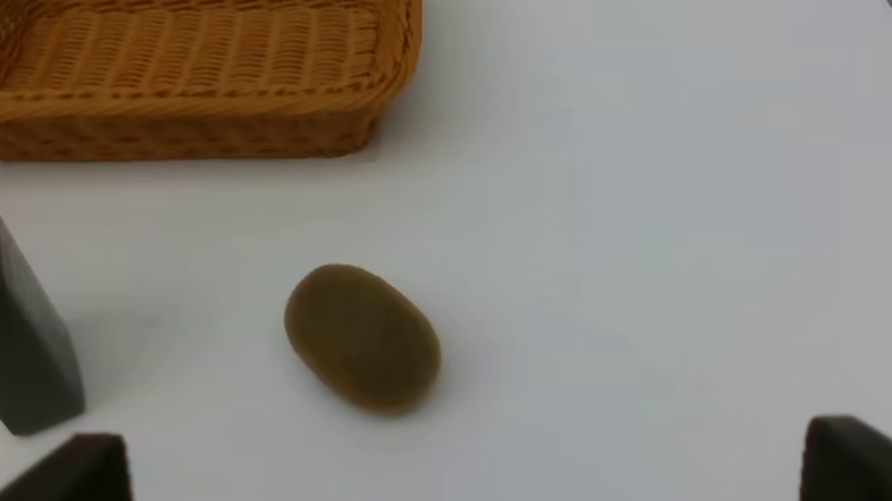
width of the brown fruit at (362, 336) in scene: 53 millimetres.
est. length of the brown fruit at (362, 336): 82 millimetres.
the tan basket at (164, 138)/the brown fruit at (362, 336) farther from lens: The tan basket.
